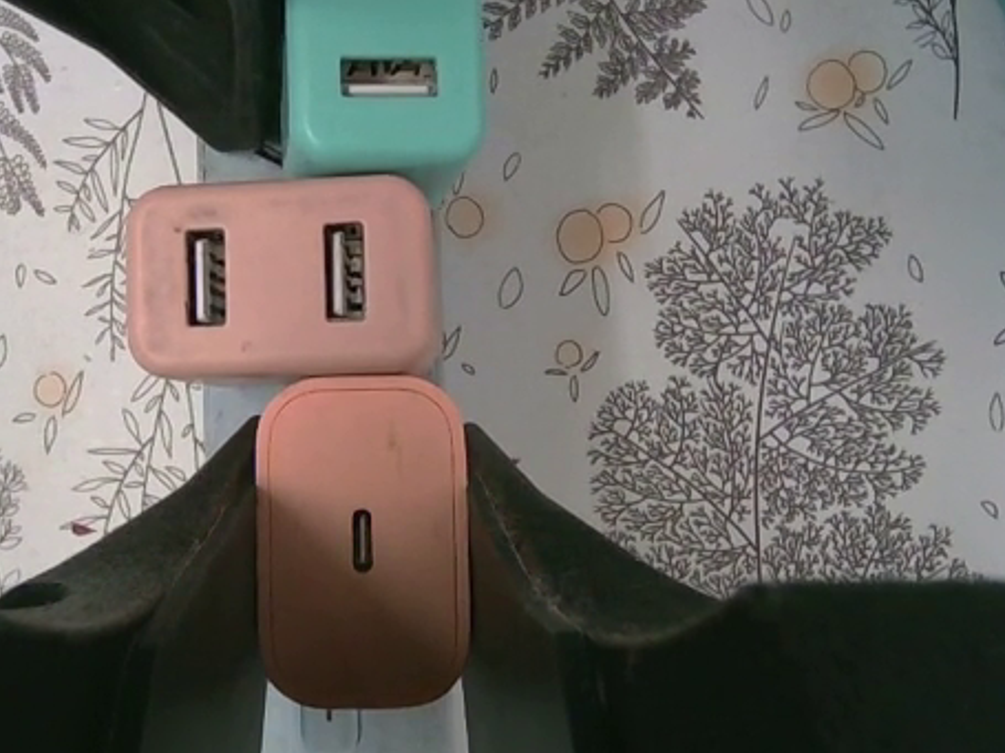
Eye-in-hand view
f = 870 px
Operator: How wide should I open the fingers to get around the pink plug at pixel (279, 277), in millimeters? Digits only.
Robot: 25
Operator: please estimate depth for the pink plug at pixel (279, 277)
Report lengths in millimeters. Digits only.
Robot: 111
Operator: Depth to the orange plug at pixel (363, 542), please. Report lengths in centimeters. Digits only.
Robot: 11.4
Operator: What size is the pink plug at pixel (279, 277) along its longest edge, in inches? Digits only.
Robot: 1.6
